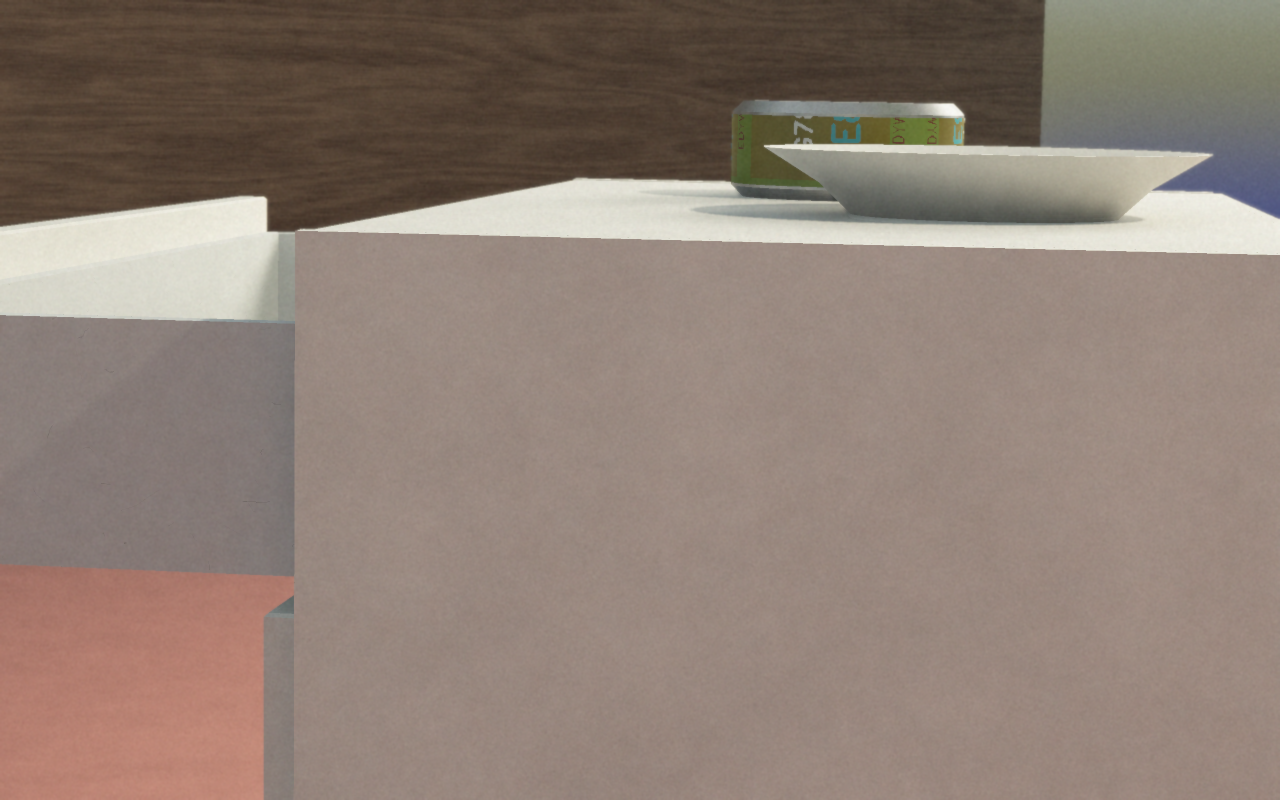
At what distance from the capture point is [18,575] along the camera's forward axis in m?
2.743

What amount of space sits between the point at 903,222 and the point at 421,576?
0.199 m

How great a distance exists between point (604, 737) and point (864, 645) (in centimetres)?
7.2

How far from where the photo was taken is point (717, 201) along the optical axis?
926mm

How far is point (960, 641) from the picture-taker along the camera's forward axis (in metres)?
0.670

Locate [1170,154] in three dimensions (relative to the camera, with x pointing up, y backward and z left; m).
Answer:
(0.080, -0.865, -0.173)

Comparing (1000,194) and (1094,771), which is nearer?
(1094,771)

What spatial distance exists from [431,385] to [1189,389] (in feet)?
0.626

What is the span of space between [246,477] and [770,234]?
0.506 feet

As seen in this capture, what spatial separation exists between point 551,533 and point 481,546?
19 mm

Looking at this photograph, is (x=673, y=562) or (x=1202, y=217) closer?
(x=673, y=562)

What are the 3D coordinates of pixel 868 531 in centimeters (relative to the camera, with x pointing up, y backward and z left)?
(-3.3, -67.0, -5.8)

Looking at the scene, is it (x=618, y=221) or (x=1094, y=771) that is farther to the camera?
(x=618, y=221)

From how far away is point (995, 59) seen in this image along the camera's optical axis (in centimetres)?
627.7

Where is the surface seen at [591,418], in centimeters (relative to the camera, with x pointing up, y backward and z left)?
(-0.5, -67.7, 1.2)

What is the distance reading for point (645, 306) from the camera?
672 mm

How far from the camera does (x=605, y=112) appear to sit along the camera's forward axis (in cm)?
532.5

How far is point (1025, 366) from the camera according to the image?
66.0cm

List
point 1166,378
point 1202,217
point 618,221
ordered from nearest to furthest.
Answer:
point 1166,378 → point 618,221 → point 1202,217

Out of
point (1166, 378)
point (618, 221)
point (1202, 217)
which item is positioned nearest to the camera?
point (1166, 378)

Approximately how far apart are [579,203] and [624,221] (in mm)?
121

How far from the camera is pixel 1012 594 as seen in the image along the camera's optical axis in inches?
26.27

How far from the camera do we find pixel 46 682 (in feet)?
7.402
